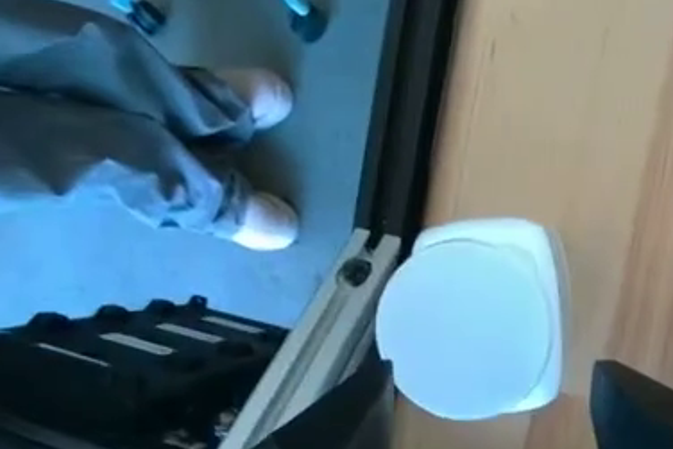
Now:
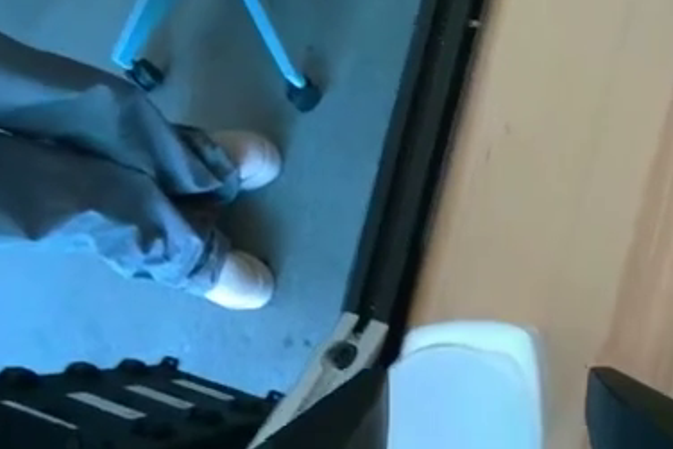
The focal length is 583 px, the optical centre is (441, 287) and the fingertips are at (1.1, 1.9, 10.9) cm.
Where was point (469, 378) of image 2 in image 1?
[480, 274]
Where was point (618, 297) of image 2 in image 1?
[640, 189]
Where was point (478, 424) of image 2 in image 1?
[490, 319]
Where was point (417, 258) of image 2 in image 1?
[427, 175]
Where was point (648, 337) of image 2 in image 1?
out of view
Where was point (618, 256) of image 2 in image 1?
[638, 145]
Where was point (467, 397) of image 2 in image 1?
[476, 292]
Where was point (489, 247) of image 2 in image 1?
[500, 150]
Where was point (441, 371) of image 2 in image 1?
[450, 267]
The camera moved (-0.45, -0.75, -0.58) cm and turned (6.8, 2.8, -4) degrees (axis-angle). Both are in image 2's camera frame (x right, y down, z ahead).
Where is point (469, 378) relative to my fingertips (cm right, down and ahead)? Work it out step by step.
Match in image 1: (480, 274)
Lens distortion: small
With the camera's turn undone = (480, 274) rotated by (-6.8, -2.8, 4) degrees = (450, 345)
Disparity in y = 345 - 378 = -33 px
Pixels from centre = 345 - 287 = 58 px
Depth = (focal length * move down - pixels from centre * move ahead) / disparity = (583 * (-0.75) - 58 * (-0.58)) / (-33) = (-437.25 - (-33.64)) / (-33) = -403.61 / (-33) = 12.2 cm
Right of the camera = (x - centre x) * depth / focal length = (469 - 441) * 12.2 / 583 = 0.6 cm
Down from the camera = (y - centre y) * depth / focal length = (378 - 287) * 12.2 / 583 = 1.9 cm
From the fingertips = (right, down, depth) - fingertips = (0.6, 1.9, 12.2) - (1.1, 1.9, 10.9) = (-0.5, 0.0, 1.3) cm
Between the fingers? maybe
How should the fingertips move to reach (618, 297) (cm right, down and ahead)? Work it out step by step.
Match in image 1: (640, 189)
Lens distortion: small, but there's too little parallax to triangulate reliably
Depth by eye: about 19.3 cm
Right of the camera = (x - centre x) * depth / focal length = (618 - 441) * 19.3 / 583 = 5.9 cm
Down from the camera = (y - centre y) * depth / focal length = (297 - 287) * 19.3 / 583 = 0.3 cm
From the fingertips = (right, down, depth) - fingertips = (5.9, 0.3, 19.3) - (1.1, 1.9, 10.9) = (4.8, -1.6, 8.4) cm
Between the fingers? no
